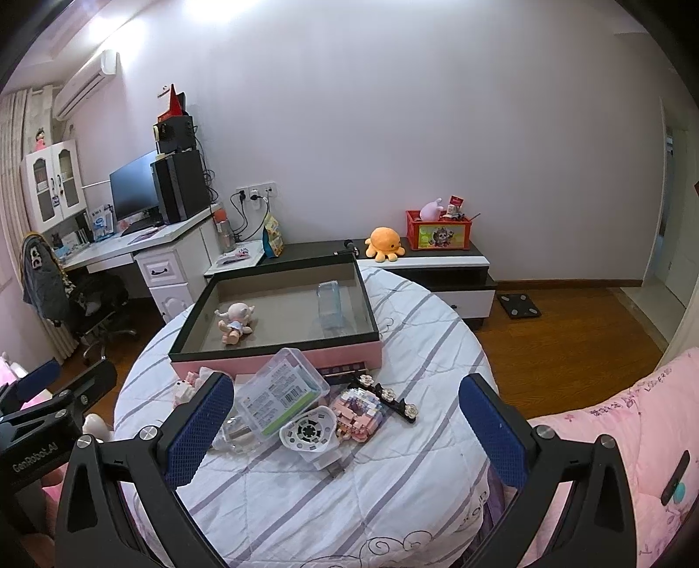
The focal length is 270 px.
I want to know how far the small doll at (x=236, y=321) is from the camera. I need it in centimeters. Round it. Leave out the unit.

40

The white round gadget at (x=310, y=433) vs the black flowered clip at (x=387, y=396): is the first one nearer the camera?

Yes.

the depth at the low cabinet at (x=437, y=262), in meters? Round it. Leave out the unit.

1.23

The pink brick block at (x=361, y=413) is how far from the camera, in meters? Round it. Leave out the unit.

0.26

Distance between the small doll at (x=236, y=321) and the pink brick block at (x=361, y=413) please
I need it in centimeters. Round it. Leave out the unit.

25

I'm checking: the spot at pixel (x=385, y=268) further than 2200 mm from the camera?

No.

